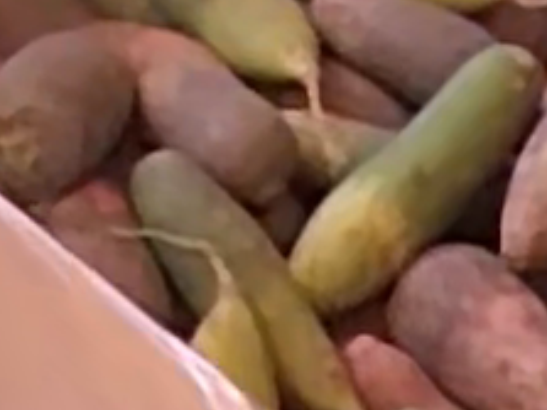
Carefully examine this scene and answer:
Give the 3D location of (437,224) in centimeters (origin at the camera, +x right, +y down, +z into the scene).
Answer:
(8.9, 1.1, 94.3)

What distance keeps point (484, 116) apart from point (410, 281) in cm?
9.9

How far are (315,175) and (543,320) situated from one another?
0.528 feet

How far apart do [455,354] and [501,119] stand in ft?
0.461

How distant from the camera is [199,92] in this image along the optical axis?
1000mm

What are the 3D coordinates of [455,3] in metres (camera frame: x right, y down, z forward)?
(0.113, -0.125, 1.093)

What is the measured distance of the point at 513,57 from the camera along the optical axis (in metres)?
0.992

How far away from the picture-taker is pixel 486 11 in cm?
108.9

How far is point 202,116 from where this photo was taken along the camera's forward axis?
3.271ft

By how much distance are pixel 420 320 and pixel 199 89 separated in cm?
18.7

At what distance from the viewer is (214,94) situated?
998 millimetres

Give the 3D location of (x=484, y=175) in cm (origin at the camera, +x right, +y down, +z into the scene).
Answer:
(11.7, -1.6, 96.8)

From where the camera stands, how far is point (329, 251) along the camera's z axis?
948mm

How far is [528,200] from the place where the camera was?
95.0 cm

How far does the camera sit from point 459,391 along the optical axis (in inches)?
36.24

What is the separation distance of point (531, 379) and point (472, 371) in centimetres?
3.3

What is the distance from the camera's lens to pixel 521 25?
3.589 ft
